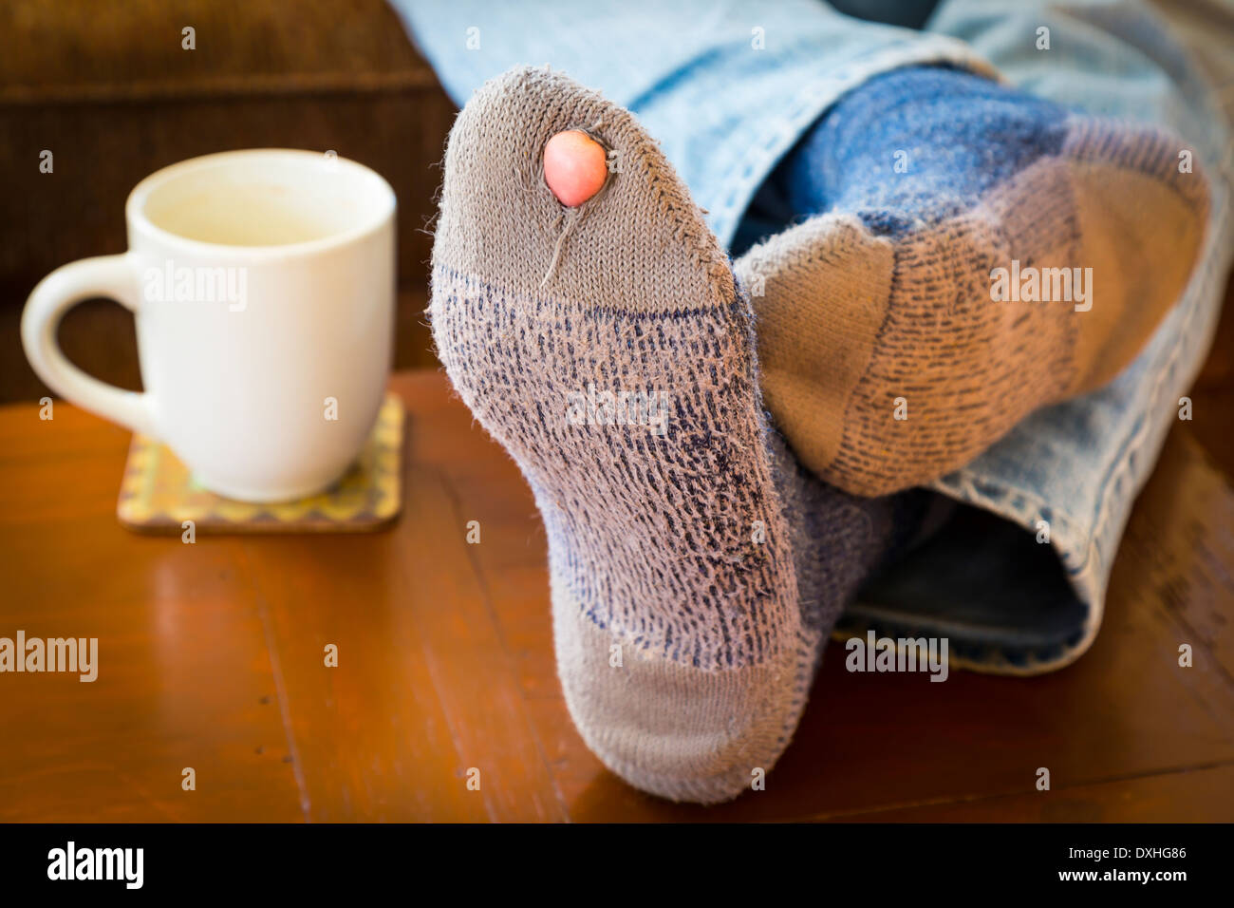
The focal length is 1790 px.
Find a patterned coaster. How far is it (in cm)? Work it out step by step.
Position in the image: (319, 513)
Edges: (116, 505), (400, 481)
Size in the image = √((400 − 116)² + (505 − 481)²) = 285 px
True size ≈ 10.0 cm
Distance = focal length × true size / size in the image = 1790 × 10.0 / 285 = 62.8 cm
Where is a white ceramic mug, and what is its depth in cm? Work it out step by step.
Position in the image: (243, 315)
Edges: (173, 448), (332, 156)
Size in the image = √((332 − 173)² + (448 − 156)²) = 332 px
True size ≈ 11.3 cm
Distance = focal length × true size / size in the image = 1790 × 11.3 / 332 = 60.9 cm
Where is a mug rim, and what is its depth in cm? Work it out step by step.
Position in the image: (253, 252)
Edges: (124, 208), (396, 208)
Size in the image = 396 − 124 = 272 px
True size ≈ 8.9 cm
Distance = focal length × true size / size in the image = 1790 × 8.9 / 272 = 58.6 cm
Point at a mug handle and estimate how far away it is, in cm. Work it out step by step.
Position in the image: (50, 352)
Edges: (65, 264), (105, 418)
Size in the image = √((105 − 65)² + (418 − 264)²) = 159 px
True size ≈ 5.4 cm
Distance = focal length × true size / size in the image = 1790 × 5.4 / 159 = 60.8 cm
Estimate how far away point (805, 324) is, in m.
0.493
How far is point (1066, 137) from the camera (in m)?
0.565
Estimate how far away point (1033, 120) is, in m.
0.564
